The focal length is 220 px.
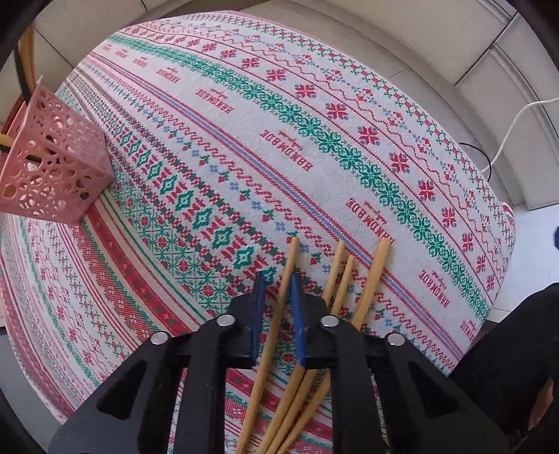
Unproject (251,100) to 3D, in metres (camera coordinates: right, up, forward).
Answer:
(-0.020, 0.090, 0.132)

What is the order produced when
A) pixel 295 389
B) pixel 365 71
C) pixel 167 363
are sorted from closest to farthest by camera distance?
pixel 167 363
pixel 295 389
pixel 365 71

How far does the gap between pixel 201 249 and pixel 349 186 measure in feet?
0.316

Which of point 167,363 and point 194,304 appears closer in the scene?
point 167,363

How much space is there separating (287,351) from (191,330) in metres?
0.061

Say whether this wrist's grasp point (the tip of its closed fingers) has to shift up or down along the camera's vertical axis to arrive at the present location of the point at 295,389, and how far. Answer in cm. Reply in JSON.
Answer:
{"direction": "down", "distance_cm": 6.6}

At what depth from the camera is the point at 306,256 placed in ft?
0.394

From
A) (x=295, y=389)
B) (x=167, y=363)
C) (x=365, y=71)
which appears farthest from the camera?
(x=365, y=71)

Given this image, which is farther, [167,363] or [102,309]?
[102,309]

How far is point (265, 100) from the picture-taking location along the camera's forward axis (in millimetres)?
132

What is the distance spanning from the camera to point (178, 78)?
13.8cm

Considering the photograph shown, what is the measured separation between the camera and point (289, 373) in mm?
115

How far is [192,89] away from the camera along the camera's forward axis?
0.445 feet

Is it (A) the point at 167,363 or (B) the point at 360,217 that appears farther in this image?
(B) the point at 360,217

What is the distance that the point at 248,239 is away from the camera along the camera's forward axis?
12.2 centimetres

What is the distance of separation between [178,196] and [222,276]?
0.192ft

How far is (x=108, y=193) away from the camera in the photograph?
5.08 inches

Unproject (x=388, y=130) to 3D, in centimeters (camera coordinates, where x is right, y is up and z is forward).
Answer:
(7.7, 6.9, 12.6)

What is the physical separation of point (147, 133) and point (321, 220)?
145mm

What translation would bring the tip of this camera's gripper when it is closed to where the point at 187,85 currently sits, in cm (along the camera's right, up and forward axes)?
(-7.5, 15.2, 0.6)

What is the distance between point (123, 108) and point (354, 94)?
202 millimetres

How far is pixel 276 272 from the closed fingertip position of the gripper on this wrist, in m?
0.015

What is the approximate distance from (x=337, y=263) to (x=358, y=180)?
52 mm

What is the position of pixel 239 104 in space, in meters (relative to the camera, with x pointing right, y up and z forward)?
(-0.028, 0.087, 0.132)

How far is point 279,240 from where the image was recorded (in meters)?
0.122

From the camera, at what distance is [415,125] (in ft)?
0.414

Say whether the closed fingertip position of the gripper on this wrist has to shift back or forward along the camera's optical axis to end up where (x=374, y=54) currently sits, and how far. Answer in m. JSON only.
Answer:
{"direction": "forward", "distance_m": 0.330}
